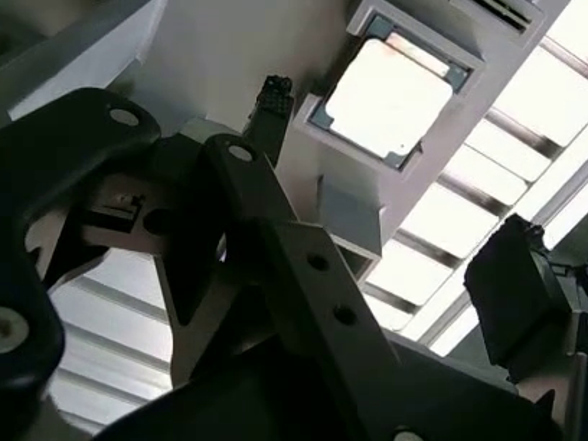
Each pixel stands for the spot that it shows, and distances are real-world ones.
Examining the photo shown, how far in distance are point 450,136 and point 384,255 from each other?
0.080m

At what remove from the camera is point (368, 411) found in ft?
0.213

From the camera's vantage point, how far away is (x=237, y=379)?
7.2 cm

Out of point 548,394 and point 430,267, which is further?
point 430,267

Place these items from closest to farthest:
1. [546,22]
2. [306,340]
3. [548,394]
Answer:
[306,340], [548,394], [546,22]

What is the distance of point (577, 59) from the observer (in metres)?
0.237

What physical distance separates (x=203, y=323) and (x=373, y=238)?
6.56 inches

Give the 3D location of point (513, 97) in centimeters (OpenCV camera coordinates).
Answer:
(9.9, -5.6, 24.9)

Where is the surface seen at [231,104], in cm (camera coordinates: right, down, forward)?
(-2.7, -5.1, 25.6)

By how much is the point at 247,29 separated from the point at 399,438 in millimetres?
204

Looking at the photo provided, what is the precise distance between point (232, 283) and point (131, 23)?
146 mm

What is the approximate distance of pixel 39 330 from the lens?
0.064 m

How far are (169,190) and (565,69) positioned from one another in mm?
206

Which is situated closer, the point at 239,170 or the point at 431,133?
the point at 239,170

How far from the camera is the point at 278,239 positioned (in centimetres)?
8.8

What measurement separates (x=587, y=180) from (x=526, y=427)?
22.4cm

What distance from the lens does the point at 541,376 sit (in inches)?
4.13

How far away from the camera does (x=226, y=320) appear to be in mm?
96

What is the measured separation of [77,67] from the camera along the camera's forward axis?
0.549 feet

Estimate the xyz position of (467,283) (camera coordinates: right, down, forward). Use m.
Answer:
(0.046, 0.016, 0.147)

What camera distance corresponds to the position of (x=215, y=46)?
0.797 feet

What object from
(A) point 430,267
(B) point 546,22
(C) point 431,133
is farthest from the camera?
(A) point 430,267
